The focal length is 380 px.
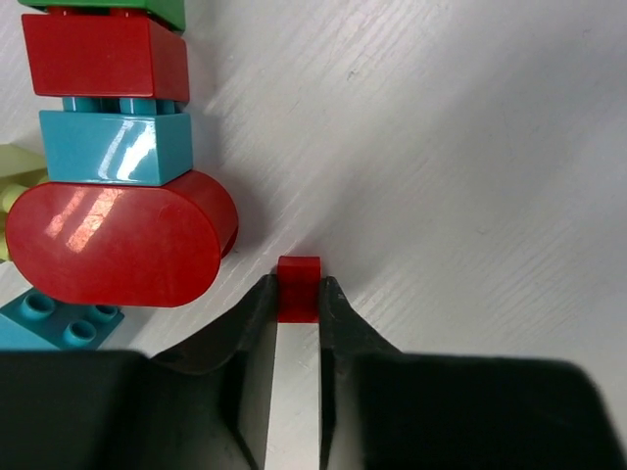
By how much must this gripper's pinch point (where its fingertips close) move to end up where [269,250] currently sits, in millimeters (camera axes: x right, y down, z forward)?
(-10, -14, -5)

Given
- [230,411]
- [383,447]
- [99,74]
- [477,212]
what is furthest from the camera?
[477,212]

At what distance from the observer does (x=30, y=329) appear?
0.12 meters

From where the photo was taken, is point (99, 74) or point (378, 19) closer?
point (99, 74)

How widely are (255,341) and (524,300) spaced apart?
116 millimetres

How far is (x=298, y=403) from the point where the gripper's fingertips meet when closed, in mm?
58

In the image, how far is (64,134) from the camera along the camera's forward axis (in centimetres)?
10.0

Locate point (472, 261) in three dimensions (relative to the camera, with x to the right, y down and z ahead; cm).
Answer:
(6.3, 0.8, 14.7)

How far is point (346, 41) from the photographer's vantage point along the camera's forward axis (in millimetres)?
121

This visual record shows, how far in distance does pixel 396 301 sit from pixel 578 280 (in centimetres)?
7.2

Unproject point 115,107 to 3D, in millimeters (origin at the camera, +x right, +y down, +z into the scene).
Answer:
(-54, -37, 106)

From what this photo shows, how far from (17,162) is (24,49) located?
0.119 feet

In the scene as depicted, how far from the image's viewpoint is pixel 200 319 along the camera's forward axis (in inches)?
6.07

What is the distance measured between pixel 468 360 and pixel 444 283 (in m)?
0.12

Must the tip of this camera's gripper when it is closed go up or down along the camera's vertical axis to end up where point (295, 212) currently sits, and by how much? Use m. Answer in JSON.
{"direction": "up", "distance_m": 0.027}

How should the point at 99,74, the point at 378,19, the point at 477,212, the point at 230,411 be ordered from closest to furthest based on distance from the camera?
the point at 230,411, the point at 99,74, the point at 378,19, the point at 477,212

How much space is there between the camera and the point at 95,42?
3.68 inches

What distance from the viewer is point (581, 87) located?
0.13 metres

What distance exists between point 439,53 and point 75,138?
11.1cm

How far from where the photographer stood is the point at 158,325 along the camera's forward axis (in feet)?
0.51

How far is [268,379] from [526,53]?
0.443 feet

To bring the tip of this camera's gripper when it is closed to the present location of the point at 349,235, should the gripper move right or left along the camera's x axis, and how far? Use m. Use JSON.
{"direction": "right", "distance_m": 0.020}

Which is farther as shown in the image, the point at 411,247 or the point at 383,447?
the point at 411,247

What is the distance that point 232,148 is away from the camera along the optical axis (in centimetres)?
13.2

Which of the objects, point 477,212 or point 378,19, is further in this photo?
point 477,212

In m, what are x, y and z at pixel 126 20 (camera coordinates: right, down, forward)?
(-0.045, -0.054, 0.092)

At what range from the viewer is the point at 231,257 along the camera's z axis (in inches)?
5.72
